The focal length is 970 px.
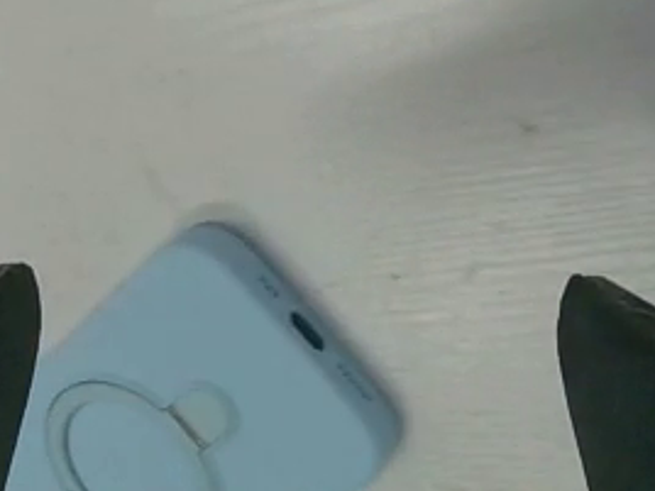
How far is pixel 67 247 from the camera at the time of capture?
26.0cm

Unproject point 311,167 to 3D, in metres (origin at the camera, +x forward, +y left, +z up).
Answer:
(0.216, 0.004, 0.018)

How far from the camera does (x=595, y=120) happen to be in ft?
0.604

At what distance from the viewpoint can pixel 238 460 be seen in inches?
10.00

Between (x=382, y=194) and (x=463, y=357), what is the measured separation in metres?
0.042

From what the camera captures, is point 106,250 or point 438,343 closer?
point 438,343

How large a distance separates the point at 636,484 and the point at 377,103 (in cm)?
10.5

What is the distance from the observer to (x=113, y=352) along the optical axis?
0.867 ft

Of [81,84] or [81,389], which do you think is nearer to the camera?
[81,84]

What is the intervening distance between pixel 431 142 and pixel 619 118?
3.9 cm

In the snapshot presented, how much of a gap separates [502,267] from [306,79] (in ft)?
0.191

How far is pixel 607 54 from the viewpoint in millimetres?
178

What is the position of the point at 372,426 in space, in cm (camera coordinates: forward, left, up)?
(23.3, -1.1, -4.3)

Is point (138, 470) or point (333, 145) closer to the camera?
point (333, 145)

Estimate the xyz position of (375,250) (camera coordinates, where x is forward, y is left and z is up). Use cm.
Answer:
(21.8, -1.1, -0.1)

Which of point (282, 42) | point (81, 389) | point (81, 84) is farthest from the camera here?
point (81, 389)

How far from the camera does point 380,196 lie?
8.33 inches

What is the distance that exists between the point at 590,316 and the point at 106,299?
15.8 cm

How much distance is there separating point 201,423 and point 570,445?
0.313ft

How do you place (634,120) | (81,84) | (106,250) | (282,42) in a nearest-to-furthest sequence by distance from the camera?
(634,120) → (282,42) → (81,84) → (106,250)

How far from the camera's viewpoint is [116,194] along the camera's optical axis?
0.800 ft

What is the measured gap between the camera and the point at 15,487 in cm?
31.2

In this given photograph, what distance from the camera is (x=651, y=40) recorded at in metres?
0.173
